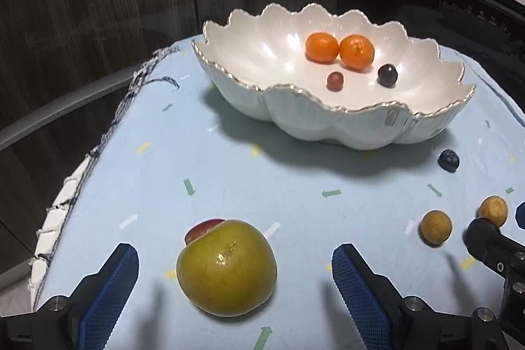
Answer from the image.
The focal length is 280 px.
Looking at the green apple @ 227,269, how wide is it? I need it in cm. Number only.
4.8

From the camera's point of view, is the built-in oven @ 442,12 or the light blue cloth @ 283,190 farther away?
built-in oven

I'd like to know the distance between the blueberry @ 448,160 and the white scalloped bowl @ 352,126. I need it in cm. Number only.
11.6

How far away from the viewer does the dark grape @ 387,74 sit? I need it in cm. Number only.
27.8

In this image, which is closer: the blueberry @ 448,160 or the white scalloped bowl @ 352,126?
white scalloped bowl

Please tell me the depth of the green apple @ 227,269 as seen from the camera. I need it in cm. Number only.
11.3

